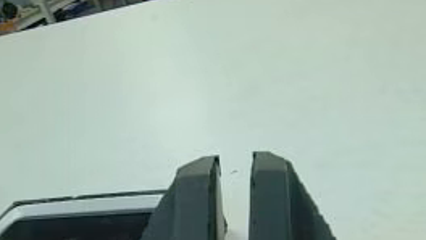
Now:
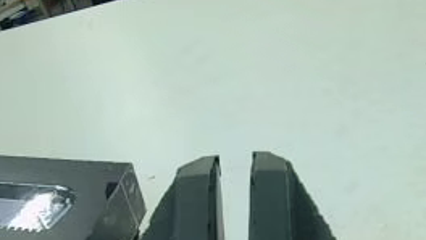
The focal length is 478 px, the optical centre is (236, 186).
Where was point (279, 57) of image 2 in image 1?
[359, 54]
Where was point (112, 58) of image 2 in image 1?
[179, 50]
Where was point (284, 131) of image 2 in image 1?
[373, 130]
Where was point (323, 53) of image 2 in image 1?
[407, 52]
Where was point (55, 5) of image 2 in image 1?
out of view
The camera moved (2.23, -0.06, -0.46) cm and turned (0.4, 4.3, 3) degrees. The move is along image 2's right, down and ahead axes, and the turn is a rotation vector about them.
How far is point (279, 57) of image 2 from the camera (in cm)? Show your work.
In image 1: (359, 54)
Lens distortion: small
Corrected for the turn = (359, 54) rotated by (-0.4, -4.3, -3) degrees = (314, 54)
Parallax in x = 314 − 279 = 35 px
Pixels from centre = 314 − 236 = 78 px
Depth = (focal length × move right − pixels from centre × move ahead) ÷ parallax = (478 × 2.23 − 78 × (-0.46)) ÷ 35 = (1065.94 − (-35.88)) ÷ 35 = 1101.82 ÷ 35 = 31.5 cm
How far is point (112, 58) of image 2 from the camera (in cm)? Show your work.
In image 1: (179, 50)
Lens distortion: small
Corrected for the turn = (179, 50) rotated by (-0.4, -4.3, -3) degrees = (135, 56)
Parallax in x = 135 − 112 = 23 px
Pixels from centre = 135 − 236 = -101 px
Depth = (focal length × move right − pixels from centre × move ahead) ÷ parallax = (478 × 2.23 − (-101) × (-0.46)) ÷ 23 = (1065.94 − 46.46) ÷ 23 = 1019.48 ÷ 23 = 44.3 cm
